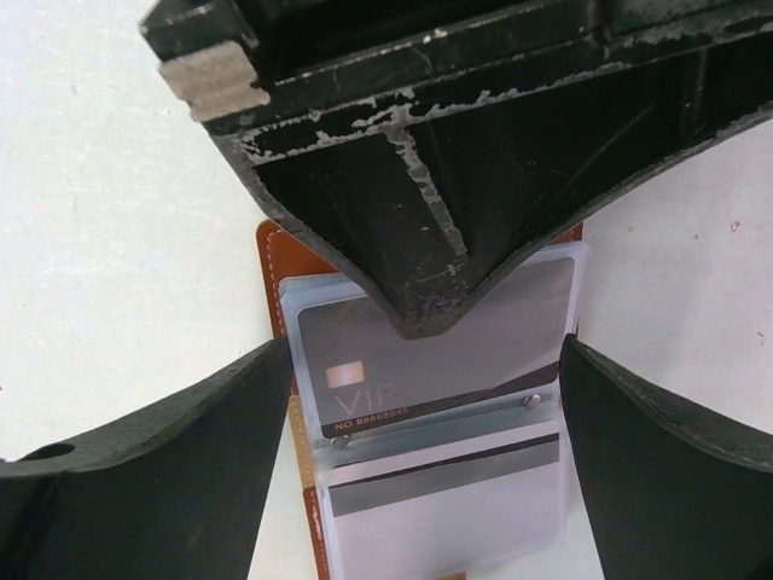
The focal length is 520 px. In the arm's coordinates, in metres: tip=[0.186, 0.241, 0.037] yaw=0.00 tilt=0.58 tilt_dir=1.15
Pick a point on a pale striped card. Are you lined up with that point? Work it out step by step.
Pale striped card: at (445, 496)
Spot straight below the gripper: (403, 312)
Offset right in the image ≈ 0.011 m
Offset up in the image ≈ -0.066 m
Image right, in the arm's axes = (cos(yaw), sin(yaw)) = (cos(0.00), sin(0.00)) = (1.000, 0.000)
Image up, in the arm's axes = (-sin(yaw), cos(yaw)) = (0.000, 1.000)
Move = offset right × image right + offset up × image up = 0.011 × (1.000, 0.000) + (-0.066) × (0.000, 1.000) = (0.011, -0.066) m
Goal = tip + move = (0.186, 0.241) + (0.011, -0.066) = (0.197, 0.175) m
Distance to move = √(0.011² + (-0.066)²) = 0.067 m
Lined up (within 0.02 m)? 0.067 ≥ 0.02, so no
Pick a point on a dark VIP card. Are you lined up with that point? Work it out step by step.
Dark VIP card: at (396, 363)
Spot straight below the gripper: (403, 312)
Offset right in the image ≈ -0.005 m
Offset up in the image ≈ -0.010 m
Image right, in the arm's axes = (cos(yaw), sin(yaw)) = (cos(0.00), sin(0.00)) = (1.000, 0.000)
Image up, in the arm's axes = (-sin(yaw), cos(yaw)) = (0.000, 1.000)
Move = offset right × image right + offset up × image up = -0.005 × (1.000, 0.000) + (-0.010) × (0.000, 1.000) = (-0.005, -0.010) m
Goal = tip + move = (0.186, 0.241) + (-0.005, -0.010) = (0.181, 0.231) m
Distance to move = √((-0.005)² + (-0.010)²) = 0.011 m
Lined up (within 0.02 m)? 0.011 < 0.02, so yes
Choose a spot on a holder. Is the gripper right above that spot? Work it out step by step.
Holder: at (272, 260)
Spot straight below the gripper: (403, 312)
Offset right in the image ≈ -0.039 m
Offset up in the image ≈ 0.023 m
Image right, in the arm's axes = (cos(yaw), sin(yaw)) = (cos(0.00), sin(0.00)) = (1.000, 0.000)
Image up, in the arm's axes = (-sin(yaw), cos(yaw)) = (0.000, 1.000)
Move = offset right × image right + offset up × image up = -0.039 × (1.000, 0.000) + 0.023 × (0.000, 1.000) = (-0.039, 0.023) m
Goal = tip + move = (0.186, 0.241) + (-0.039, 0.023) = (0.147, 0.264) m
Distance to move = √((-0.039)² + 0.023²) = 0.045 m
Lined up (within 0.02 m)? 0.045 ≥ 0.02, so no
